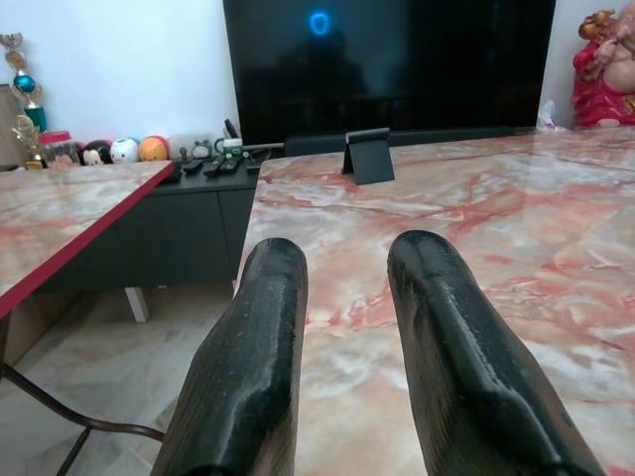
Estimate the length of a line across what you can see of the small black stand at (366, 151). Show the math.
Actual span ≈ 8.2 cm
Edges: (364, 131), (369, 182)
Span in pixels = √((369 - 364)² + (182 - 131)²) = 51 px
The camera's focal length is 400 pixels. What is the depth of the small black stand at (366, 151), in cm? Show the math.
Depth = focal length × actual span / span in pixels = 400 × 8.2 / 51 = 64.3 cm
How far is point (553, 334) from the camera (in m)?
0.29
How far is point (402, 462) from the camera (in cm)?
20.7
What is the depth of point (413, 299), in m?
0.08
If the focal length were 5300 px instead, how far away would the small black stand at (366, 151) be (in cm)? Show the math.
Depth = focal length × actual span / span in pixels = 5300 × 8.2 / 51 = 852.2 cm
